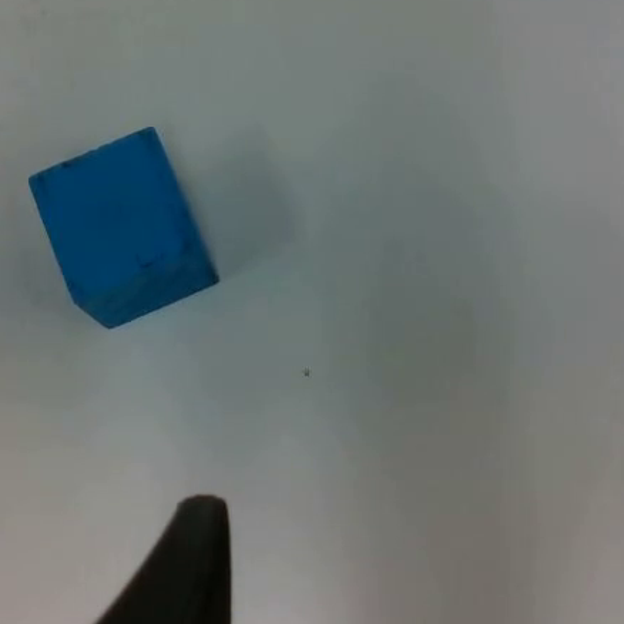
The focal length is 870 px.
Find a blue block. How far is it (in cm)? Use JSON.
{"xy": [130, 251], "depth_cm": 30.0}
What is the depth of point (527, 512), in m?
0.316
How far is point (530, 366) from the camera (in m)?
0.328
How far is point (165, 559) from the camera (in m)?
0.098
